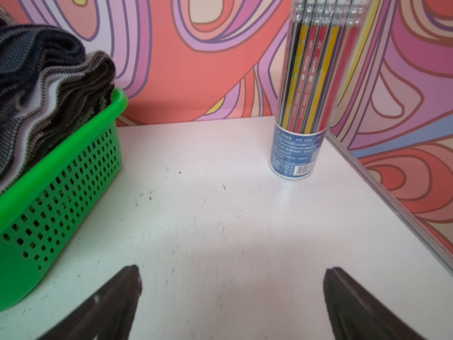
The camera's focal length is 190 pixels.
What left-right shift would put the TCP in line with the bright green basket located at (25, 228) in centimetres? Tell me briefly. That's 16.0 cm to the left.
How far does the hand have to reach forward to get level with the bright green basket located at (25, 228) in centimetres? Tell me briefly. Approximately 4.5 cm.
